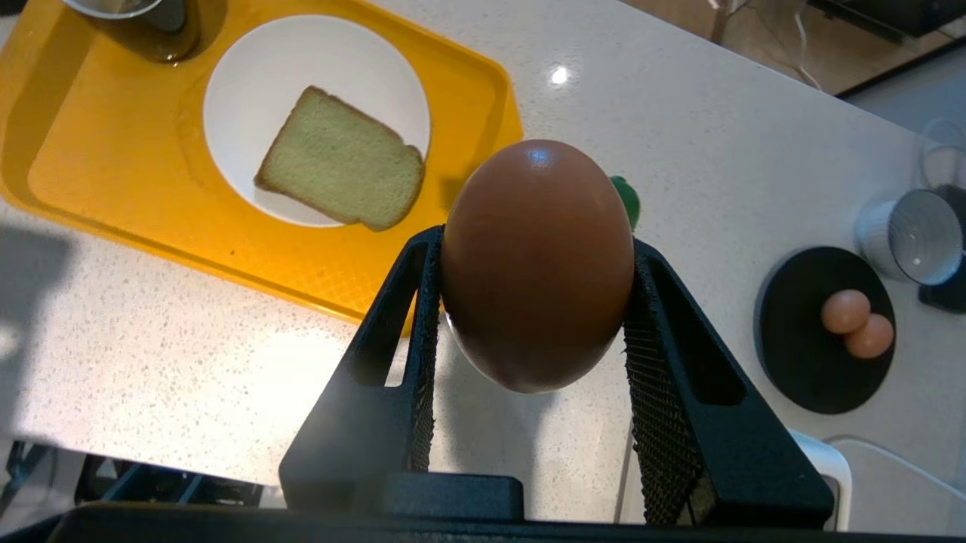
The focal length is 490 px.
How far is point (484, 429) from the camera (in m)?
0.493
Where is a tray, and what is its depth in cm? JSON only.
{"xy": [109, 170], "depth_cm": 42.2}
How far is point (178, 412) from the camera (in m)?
0.430
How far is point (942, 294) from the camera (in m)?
0.642
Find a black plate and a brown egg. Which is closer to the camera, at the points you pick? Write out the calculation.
Black plate: at (826, 379), depth ≈ 58.9 cm
Brown egg: at (538, 240), depth ≈ 9.7 cm
Depths: 9.7 < 58.9
Closer: brown egg
